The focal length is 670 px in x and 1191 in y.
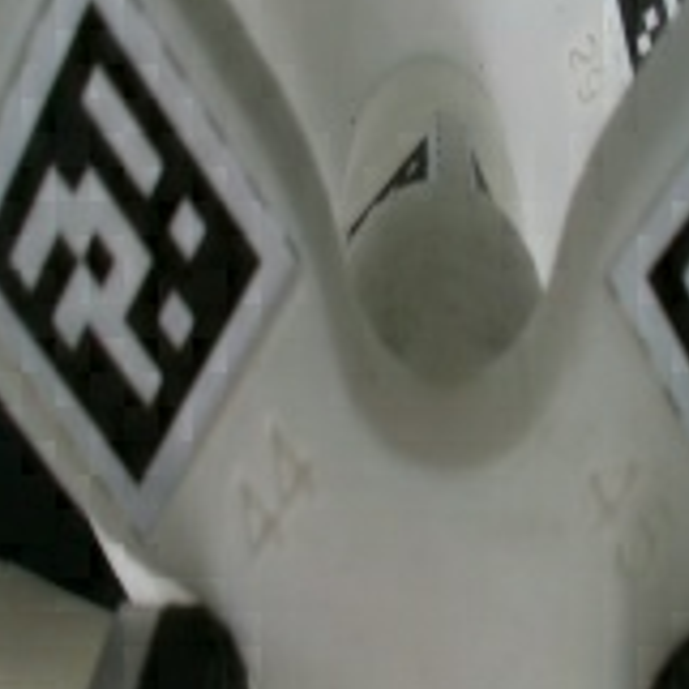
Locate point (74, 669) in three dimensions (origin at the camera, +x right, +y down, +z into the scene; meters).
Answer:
(-0.078, 0.053, 0.209)

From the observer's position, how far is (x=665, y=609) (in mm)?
68

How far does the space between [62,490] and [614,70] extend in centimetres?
16.8

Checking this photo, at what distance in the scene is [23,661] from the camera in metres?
0.207

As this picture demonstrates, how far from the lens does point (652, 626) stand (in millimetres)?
69

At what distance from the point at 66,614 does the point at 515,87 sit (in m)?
0.159

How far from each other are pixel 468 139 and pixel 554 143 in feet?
0.146

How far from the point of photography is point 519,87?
0.165 m

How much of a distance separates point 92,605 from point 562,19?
0.553 ft

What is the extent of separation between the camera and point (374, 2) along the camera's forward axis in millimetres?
163

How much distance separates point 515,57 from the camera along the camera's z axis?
163mm

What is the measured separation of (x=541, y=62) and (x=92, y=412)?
0.419ft

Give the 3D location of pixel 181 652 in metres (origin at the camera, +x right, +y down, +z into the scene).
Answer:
(-0.017, 0.018, 0.073)

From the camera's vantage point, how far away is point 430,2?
0.531ft

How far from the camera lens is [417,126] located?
140mm

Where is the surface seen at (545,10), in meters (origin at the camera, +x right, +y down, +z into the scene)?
(0.049, -0.046, 0.160)

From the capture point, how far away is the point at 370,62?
167 millimetres
